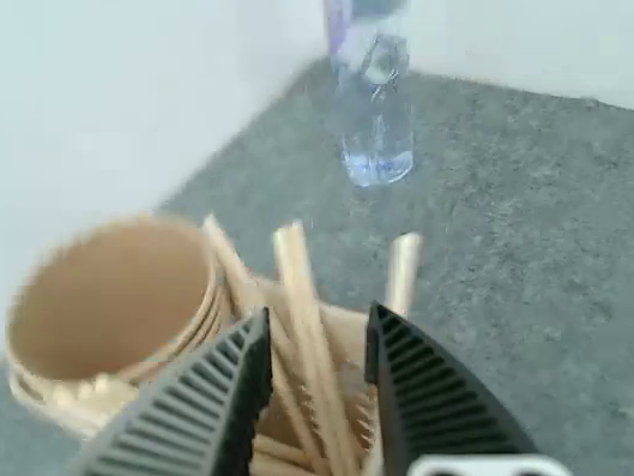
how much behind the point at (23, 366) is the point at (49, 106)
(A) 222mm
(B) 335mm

A

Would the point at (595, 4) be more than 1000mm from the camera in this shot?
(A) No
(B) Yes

A

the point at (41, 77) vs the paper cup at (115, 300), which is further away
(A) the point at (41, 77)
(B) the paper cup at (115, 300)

A

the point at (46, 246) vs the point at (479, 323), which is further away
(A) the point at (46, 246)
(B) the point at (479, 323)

A

